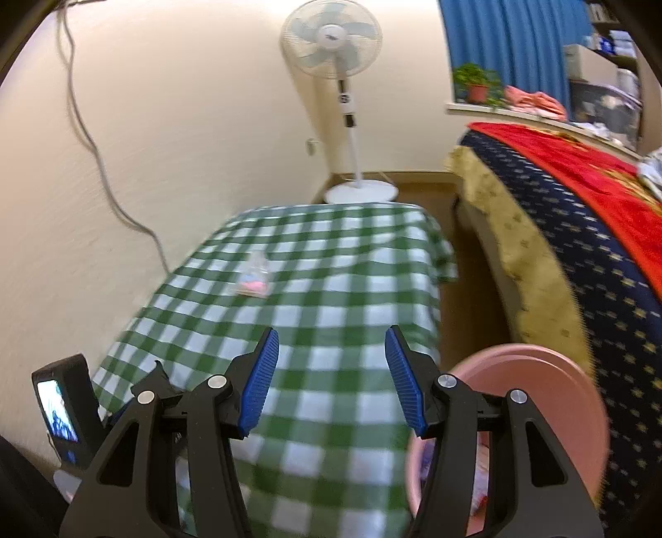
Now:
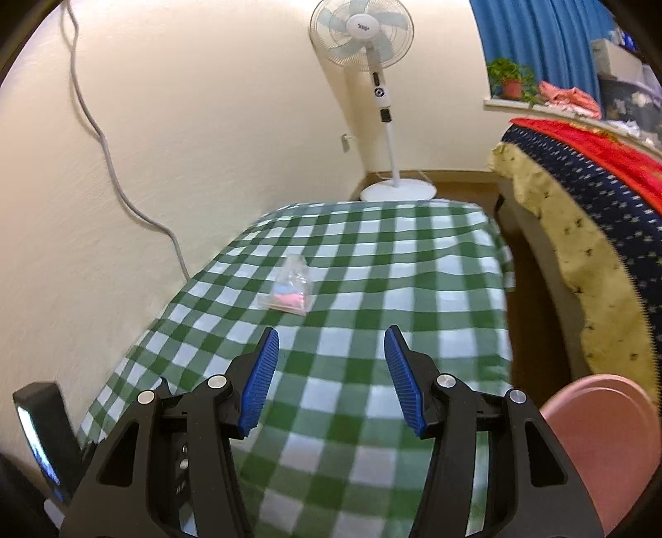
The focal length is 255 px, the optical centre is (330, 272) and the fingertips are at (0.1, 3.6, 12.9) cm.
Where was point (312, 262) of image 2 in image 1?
[272, 257]
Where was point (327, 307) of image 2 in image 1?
[283, 291]
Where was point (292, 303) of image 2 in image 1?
[255, 289]
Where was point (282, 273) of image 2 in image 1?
[247, 266]
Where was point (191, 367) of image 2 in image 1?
[175, 342]
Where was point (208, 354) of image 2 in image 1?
[188, 331]
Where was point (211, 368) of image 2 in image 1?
[191, 342]
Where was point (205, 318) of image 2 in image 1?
[185, 304]
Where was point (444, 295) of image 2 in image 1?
[375, 279]
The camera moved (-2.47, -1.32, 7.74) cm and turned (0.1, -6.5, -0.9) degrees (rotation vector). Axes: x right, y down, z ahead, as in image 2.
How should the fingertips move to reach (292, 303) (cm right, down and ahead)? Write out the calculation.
Match in image 1: (255, 289)
Lens distortion: small
Without the rotation = (255, 289) rotated by (-0.1, 6.5, 0.9) degrees = (285, 288)
Parallax in y = 288 − 303 = -15 px
Pixels from centre = 288 − 272 = 16 px
Depth = (focal length × move down − pixels from centre × move ahead) / parallax = (255 × (-1.32) − 16 × 7.74) / (-15) = (-336.6 − 123.84) / (-15) = -460.44 / (-15) = 30.7 cm
Right of the camera = (x − centre x) × depth / focal length = (292 − 330) × 30.7 / 255 = -4.6 cm
Down from the camera = (y − centre y) × depth / focal length = (303 − 272) × 30.7 / 255 = 3.7 cm
From the fingertips = (right, down, depth) − fingertips = (-4.6, 3.7, 30.7) − (0.1, 3.6, 12.9) = (-4.7, 0.1, 17.8) cm
Between the fingers? no
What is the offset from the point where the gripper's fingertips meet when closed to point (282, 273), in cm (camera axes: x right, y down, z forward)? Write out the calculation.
Match in image 1: (247, 266)
Lens distortion: small
Without the rotation = (247, 266) rotated by (-0.1, 6.5, 0.9) degrees = (278, 266)
Parallax in y = 266 − 273 = -7 px, too small to triangulate
Depth ≈ 33.1 cm
Right of the camera ≈ -6.4 cm
Down from the camera ≈ 0.2 cm
From the fingertips = (right, down, depth) − fingertips = (-6.4, 0.2, 33.1) − (0.1, 3.6, 12.9) = (-6.5, -3.4, 20.2) cm
Between the fingers? no
